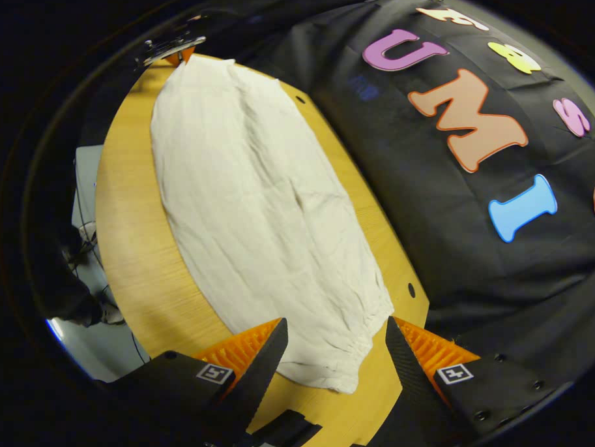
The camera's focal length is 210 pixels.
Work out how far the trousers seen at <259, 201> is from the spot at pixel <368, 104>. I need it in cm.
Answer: ~64.8 cm
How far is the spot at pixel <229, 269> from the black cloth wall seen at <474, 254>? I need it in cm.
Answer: ~73.6 cm
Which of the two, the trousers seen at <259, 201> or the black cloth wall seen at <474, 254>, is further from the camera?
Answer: the black cloth wall
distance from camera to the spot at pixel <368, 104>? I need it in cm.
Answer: ~62.2 cm
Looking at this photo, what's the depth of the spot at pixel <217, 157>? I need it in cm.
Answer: ~25.9 cm
